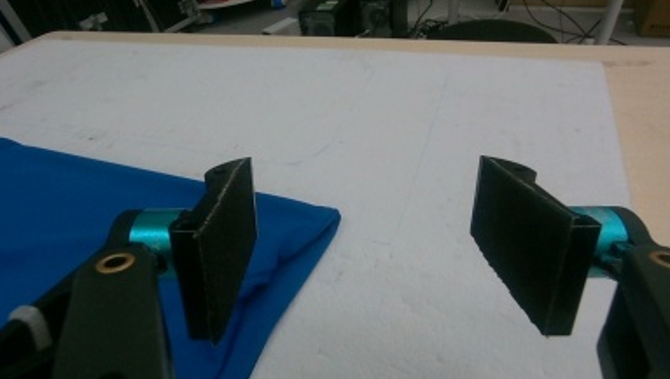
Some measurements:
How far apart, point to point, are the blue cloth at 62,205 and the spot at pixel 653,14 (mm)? About 2226 millimeters.
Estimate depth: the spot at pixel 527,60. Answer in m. About 0.356 meters.
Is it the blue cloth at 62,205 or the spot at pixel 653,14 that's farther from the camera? The spot at pixel 653,14.
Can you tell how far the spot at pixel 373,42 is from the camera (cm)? About 43.0 centimeters.
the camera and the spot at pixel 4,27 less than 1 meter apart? No.
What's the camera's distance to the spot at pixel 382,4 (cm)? About 161.3 centimeters.
